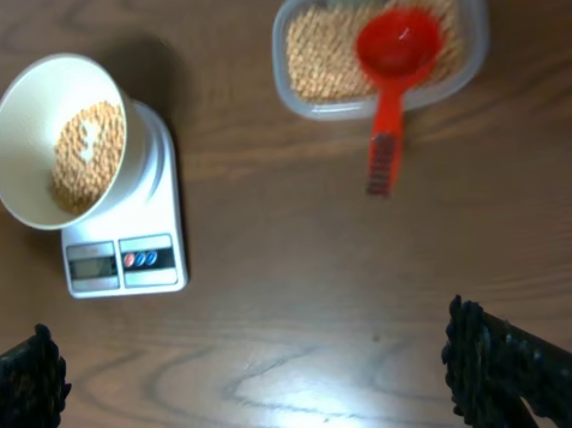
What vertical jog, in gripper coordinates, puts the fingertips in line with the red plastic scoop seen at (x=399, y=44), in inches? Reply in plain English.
The up/down offset of the red plastic scoop seen at (x=399, y=44) from the tool axis, in the gripper's own frame, is 2.5 inches up.
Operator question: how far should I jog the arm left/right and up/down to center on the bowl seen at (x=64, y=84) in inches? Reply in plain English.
That's 7.2 inches to the left and 0.9 inches up.
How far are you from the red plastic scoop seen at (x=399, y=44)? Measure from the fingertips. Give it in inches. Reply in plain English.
Distance is 12.5 inches.
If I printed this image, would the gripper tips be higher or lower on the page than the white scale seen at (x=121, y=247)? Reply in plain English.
In the image, the gripper tips appear lower than the white scale seen at (x=121, y=247).
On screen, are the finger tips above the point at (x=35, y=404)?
Yes.
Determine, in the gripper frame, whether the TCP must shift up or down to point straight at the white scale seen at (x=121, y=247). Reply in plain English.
To aim directly at the white scale seen at (x=121, y=247), the end effector must shift, in its own frame, down.
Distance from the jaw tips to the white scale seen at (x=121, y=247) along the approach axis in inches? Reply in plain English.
11.9 inches from the fingertips.
